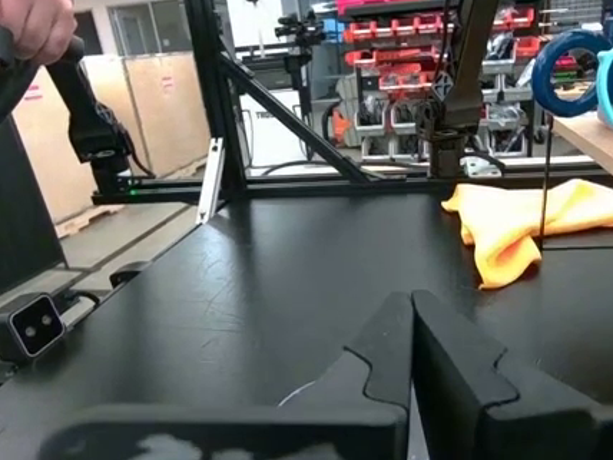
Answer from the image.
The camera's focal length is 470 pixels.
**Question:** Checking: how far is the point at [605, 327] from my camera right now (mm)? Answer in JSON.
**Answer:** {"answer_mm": 352}

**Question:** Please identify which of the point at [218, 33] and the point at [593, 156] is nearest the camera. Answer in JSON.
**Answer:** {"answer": "point at [593, 156]"}

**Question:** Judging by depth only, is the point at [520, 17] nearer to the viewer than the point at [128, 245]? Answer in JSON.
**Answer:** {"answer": true}

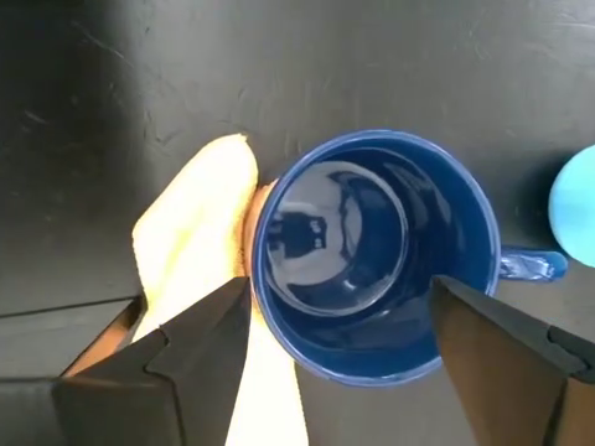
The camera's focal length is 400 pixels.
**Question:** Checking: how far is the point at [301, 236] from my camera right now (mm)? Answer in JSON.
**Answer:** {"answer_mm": 235}

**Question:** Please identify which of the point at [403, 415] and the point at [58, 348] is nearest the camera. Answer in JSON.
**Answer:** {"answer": "point at [58, 348]"}

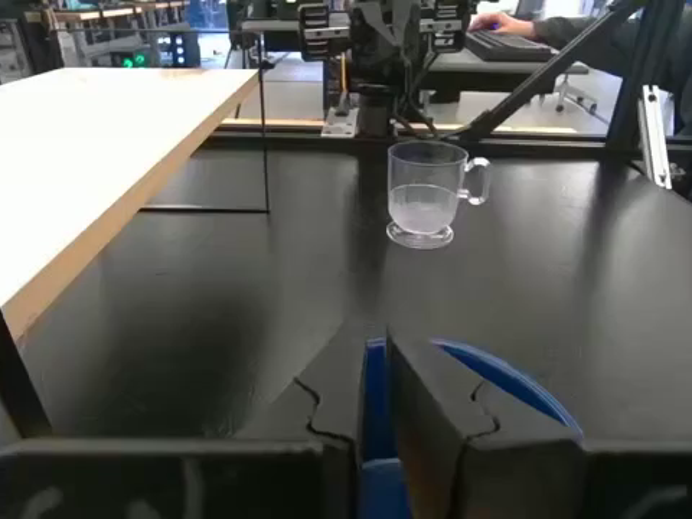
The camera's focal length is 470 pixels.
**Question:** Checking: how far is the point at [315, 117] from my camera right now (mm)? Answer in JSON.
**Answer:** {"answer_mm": 889}

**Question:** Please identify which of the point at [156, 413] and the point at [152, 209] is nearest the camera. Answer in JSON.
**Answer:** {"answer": "point at [156, 413]"}

